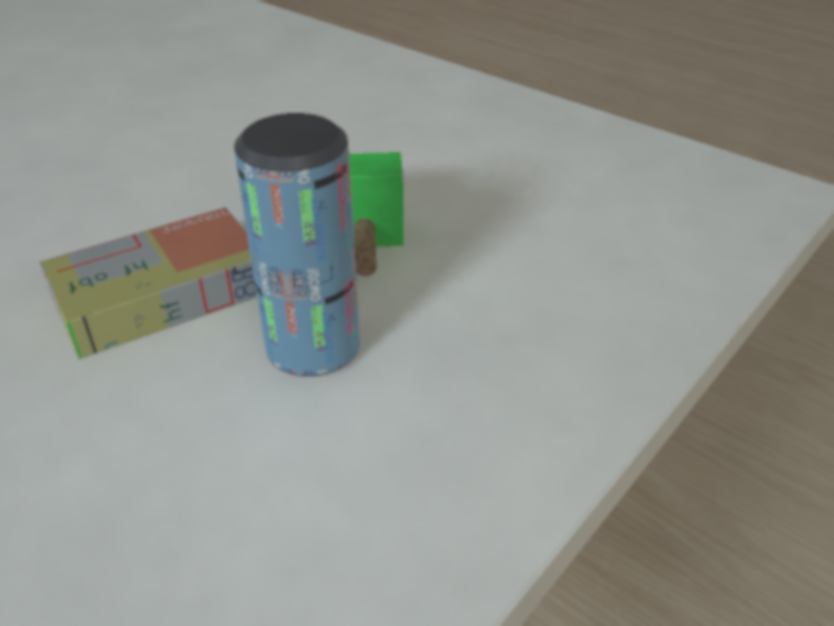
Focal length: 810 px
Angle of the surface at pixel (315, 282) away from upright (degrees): 0
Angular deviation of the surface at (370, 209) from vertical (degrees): 1
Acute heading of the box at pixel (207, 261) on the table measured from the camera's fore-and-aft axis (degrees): 58
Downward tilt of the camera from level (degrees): 39
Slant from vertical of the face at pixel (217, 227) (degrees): 90
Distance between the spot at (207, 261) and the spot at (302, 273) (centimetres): 11.0
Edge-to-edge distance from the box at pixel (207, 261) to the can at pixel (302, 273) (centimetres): 3.4
